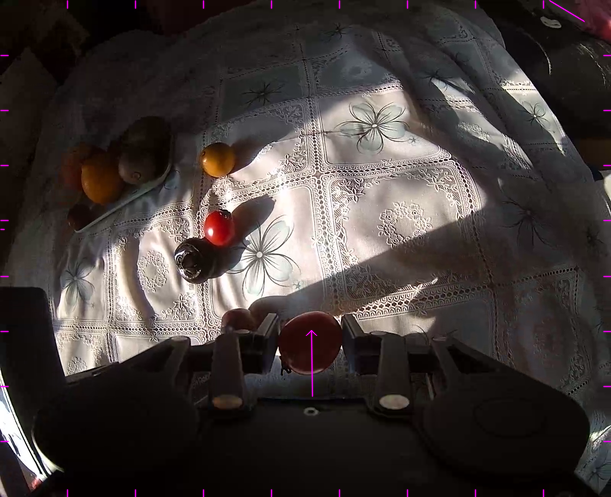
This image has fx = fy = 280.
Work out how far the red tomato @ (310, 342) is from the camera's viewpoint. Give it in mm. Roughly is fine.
Estimated at 129 mm.
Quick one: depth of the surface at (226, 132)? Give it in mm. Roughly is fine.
That's 309 mm.
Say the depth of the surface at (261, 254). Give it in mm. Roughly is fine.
I'd say 257 mm.
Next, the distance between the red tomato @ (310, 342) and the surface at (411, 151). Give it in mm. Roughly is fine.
I'd say 213 mm.
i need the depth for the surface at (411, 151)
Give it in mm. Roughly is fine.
Close to 256 mm.
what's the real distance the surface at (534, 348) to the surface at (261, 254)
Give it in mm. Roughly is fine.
Approximately 269 mm.
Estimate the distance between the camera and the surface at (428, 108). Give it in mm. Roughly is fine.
The depth is 302 mm.
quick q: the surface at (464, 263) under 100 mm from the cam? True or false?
false
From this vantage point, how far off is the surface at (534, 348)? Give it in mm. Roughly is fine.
That's 188 mm.
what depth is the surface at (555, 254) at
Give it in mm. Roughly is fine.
211 mm or so.
